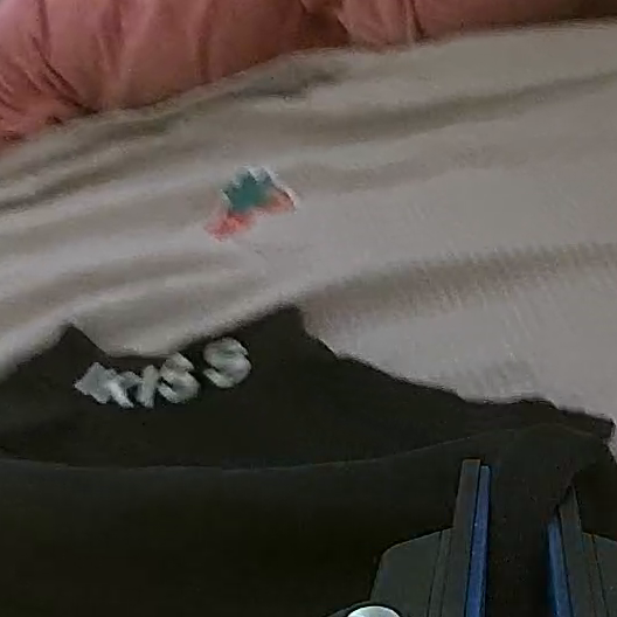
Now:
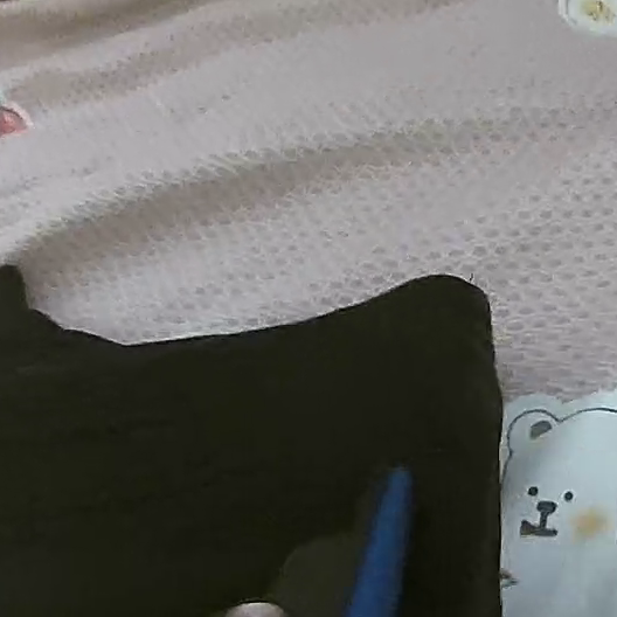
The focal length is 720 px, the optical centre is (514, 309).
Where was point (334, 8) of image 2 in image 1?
[551, 144]
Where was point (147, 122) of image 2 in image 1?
[403, 217]
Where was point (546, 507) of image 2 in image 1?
out of view
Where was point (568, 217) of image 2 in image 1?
out of view
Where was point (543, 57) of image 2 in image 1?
out of view
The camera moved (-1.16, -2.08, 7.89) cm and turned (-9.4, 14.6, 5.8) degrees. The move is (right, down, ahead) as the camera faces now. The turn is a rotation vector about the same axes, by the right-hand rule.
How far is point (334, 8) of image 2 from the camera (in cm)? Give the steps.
Match in image 1: (551, 144)
Lens distortion: too large to triangulate
Depth by eye ~ 27.2 cm
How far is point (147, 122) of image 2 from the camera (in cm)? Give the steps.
Match in image 1: (403, 217)
Lens distortion: too large to triangulate
Depth by eye ~ 23.6 cm
